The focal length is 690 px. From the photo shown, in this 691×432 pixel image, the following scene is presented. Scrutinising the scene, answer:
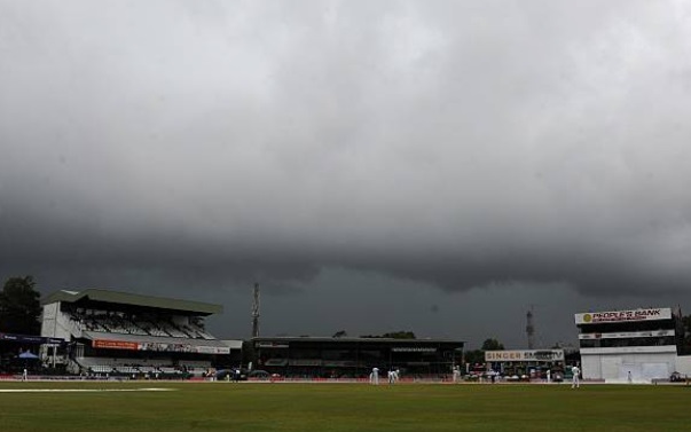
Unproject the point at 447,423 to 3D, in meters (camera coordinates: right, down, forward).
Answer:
(2.53, 5.15, 17.10)

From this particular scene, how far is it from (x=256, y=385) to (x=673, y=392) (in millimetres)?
31631

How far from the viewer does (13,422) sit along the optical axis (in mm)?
15855

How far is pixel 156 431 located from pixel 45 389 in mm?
29720

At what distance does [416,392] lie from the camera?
40.6 metres

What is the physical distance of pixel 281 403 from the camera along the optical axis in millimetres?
26023

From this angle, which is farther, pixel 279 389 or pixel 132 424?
pixel 279 389

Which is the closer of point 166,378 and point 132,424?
point 132,424

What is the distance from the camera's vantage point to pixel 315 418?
1818 centimetres

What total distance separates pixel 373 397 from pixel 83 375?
2199 inches

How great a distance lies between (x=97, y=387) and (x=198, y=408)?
24.0m

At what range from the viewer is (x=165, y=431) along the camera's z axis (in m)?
14.4

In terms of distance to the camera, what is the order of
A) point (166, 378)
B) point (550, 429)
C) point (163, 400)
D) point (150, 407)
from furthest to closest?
point (166, 378) > point (163, 400) > point (150, 407) > point (550, 429)

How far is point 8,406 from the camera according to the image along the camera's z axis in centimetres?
2206

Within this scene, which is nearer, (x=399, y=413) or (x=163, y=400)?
(x=399, y=413)

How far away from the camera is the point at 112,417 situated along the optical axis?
17791mm

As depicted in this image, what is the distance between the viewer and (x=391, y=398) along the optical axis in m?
31.6

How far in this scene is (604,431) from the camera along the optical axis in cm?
1476

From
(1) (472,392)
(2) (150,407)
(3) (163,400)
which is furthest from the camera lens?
(1) (472,392)

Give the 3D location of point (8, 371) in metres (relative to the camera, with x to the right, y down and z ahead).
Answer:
(-37.75, 17.47, 76.80)

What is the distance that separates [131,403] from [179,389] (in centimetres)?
1992

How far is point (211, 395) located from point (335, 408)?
12196 millimetres

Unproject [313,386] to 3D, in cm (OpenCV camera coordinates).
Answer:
(-258, 1372, 5529)
